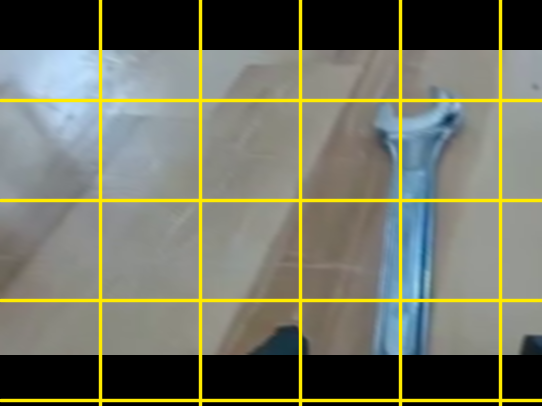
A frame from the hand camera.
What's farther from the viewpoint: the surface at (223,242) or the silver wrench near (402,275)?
The surface at (223,242), it's more distant.
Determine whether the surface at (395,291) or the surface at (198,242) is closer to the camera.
The surface at (395,291).
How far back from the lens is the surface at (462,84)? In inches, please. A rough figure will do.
6 inches.
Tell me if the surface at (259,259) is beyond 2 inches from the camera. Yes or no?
yes
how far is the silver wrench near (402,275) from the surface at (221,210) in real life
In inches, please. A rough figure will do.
Approximately 2 inches.
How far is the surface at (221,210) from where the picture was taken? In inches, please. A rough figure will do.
Its depth is about 6 inches.
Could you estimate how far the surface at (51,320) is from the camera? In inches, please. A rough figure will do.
It's about 6 inches away.
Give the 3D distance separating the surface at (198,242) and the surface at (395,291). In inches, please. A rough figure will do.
roughly 2 inches
